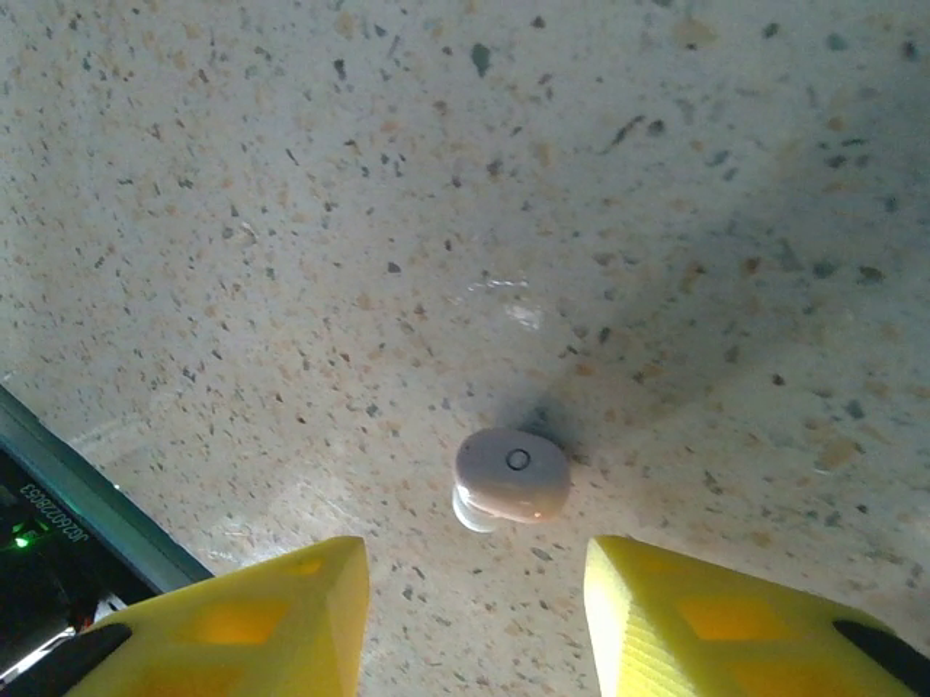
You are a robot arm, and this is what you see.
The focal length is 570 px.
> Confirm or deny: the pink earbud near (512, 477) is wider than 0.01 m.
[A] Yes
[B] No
[A]
